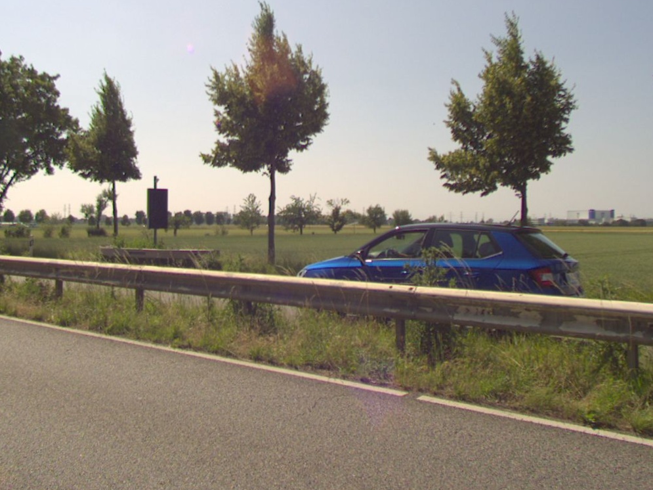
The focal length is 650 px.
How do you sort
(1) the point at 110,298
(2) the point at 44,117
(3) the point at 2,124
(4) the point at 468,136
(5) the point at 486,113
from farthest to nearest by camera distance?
(2) the point at 44,117, (3) the point at 2,124, (4) the point at 468,136, (5) the point at 486,113, (1) the point at 110,298

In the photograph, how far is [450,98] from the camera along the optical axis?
22.1 meters

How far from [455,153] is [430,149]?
54.3 inches

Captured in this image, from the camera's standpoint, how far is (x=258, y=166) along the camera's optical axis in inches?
1100

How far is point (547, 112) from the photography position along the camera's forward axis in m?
21.3

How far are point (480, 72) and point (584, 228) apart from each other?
1495 cm

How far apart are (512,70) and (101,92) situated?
20.7 metres

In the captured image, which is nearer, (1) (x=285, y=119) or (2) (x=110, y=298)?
(2) (x=110, y=298)

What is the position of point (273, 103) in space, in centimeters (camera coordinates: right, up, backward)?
(-206, 535, -2514)

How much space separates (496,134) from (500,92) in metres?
1.30

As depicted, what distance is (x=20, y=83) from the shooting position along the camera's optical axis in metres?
35.1

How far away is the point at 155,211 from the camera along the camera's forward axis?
23600 mm

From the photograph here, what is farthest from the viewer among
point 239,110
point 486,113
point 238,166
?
point 238,166

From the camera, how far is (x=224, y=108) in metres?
26.0

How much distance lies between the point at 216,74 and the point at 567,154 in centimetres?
1331

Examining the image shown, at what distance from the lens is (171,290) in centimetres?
822

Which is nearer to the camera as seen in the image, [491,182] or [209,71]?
[491,182]

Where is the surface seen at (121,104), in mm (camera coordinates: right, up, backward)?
(-10797, 7169, -33122)

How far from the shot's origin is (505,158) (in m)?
21.8

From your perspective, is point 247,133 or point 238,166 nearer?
point 247,133

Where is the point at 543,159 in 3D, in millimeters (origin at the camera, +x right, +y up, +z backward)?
(6709, 2639, -21462)

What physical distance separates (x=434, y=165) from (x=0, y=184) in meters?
28.4

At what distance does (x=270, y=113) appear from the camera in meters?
25.6
